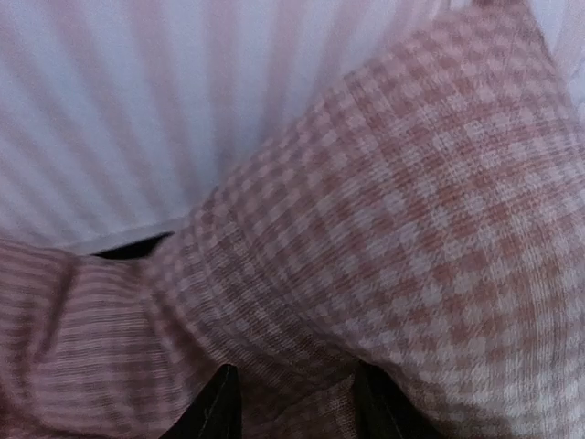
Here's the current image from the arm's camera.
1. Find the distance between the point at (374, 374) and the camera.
around 0.080 m
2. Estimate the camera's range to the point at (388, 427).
around 0.060 m
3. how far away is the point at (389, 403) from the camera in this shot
around 0.066 m
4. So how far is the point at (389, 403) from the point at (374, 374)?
around 0.014 m
